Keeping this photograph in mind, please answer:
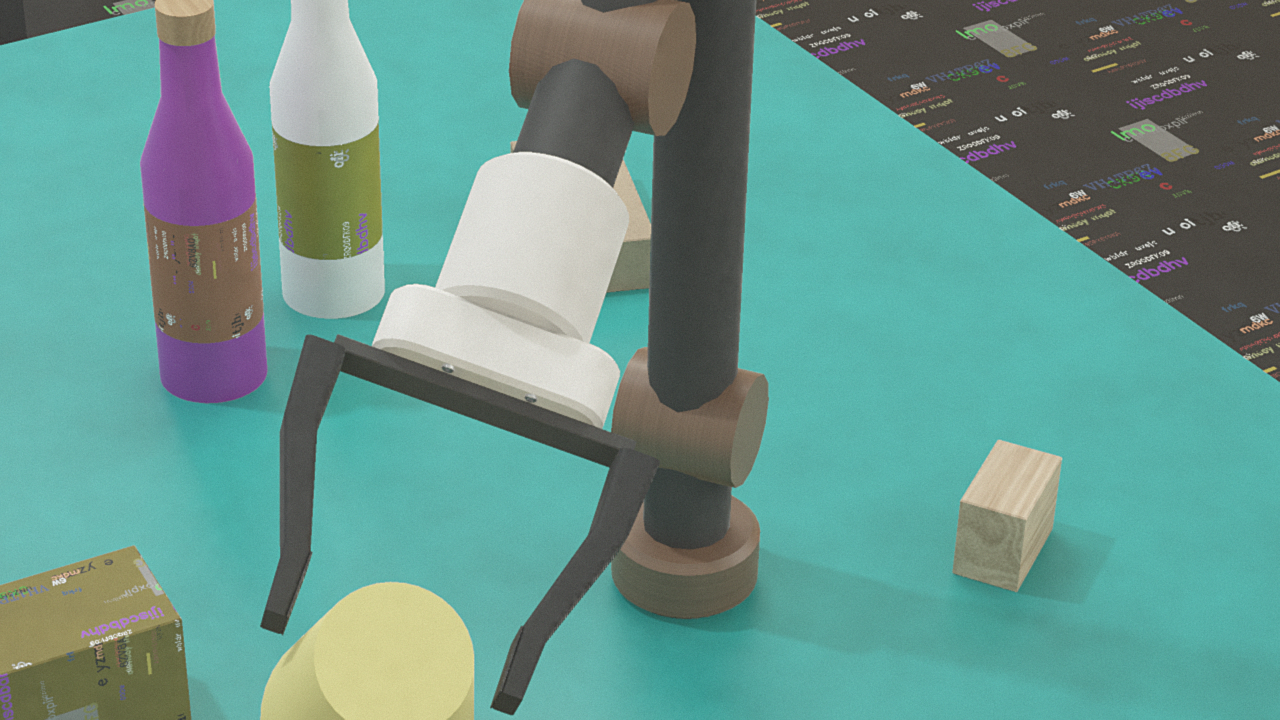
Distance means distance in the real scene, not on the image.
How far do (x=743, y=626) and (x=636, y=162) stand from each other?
462mm

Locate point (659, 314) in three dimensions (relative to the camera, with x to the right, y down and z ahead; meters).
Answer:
(0.009, -0.021, 1.288)

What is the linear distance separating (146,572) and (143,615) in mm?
31

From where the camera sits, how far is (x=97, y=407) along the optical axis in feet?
4.943

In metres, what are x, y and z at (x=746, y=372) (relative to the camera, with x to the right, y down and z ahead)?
(0.052, 0.006, 1.326)

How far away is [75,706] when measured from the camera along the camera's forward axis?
1.243 meters

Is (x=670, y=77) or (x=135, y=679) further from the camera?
(x=135, y=679)

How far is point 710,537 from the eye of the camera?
4.450 feet

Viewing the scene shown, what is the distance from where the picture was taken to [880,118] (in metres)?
1.797

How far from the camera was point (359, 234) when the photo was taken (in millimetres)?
1561

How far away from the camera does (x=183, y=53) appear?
1.407 meters

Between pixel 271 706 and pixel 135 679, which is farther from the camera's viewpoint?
pixel 135 679

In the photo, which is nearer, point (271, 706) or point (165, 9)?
point (271, 706)

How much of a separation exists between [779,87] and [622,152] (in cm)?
72.7

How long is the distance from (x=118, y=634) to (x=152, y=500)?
208 mm

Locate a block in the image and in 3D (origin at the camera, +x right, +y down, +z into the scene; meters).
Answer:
(1006, 515), at (0.183, 0.078, 1.367)

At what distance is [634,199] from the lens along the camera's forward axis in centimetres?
163.5

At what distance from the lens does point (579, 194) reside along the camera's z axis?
3.534 ft
